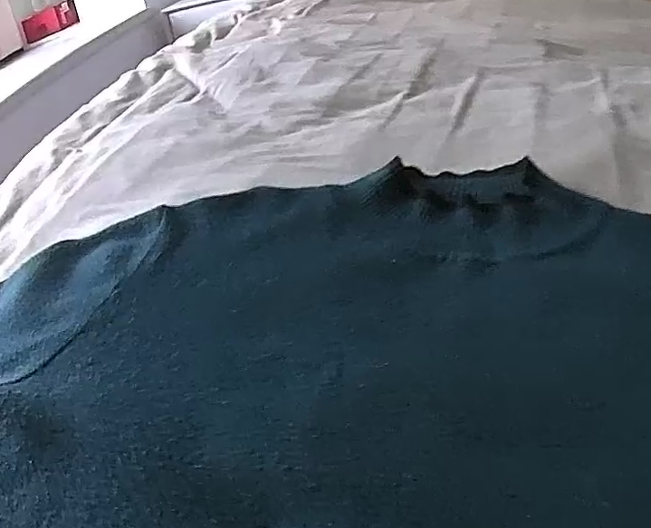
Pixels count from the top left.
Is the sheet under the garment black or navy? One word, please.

Cream

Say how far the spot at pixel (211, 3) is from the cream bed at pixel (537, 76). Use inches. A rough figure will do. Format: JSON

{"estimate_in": 56}

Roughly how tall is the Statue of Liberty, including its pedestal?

It stands about 93 metres tall from the ground to the tip of the torch.

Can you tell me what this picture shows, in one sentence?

A dark teal knitted sweater is laid out on a bed with a wrinkled, pale sheet.

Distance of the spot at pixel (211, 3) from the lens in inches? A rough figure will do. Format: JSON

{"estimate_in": 64}

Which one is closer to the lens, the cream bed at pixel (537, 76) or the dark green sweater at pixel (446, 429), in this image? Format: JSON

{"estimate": "dark green sweater"}

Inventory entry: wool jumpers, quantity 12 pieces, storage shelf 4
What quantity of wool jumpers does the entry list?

12 pieces

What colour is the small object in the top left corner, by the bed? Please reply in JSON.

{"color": "red"}

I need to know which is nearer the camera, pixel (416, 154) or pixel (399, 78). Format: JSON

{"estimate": "pixel (416, 154)"}

